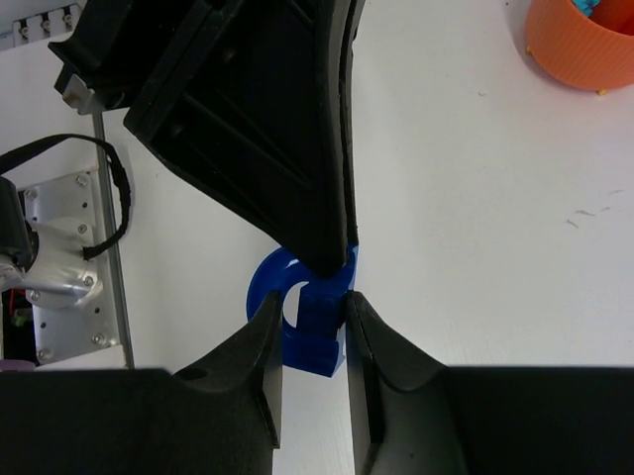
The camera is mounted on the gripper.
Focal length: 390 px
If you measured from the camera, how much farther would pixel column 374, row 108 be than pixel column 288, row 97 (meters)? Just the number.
0.319

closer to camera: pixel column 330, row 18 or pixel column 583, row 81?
pixel column 330, row 18

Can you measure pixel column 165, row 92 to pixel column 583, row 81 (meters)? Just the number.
0.429

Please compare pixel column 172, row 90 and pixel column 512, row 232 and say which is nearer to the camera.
pixel column 172, row 90

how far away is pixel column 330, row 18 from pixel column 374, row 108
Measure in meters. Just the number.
0.354

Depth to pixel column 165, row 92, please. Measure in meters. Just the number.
0.109

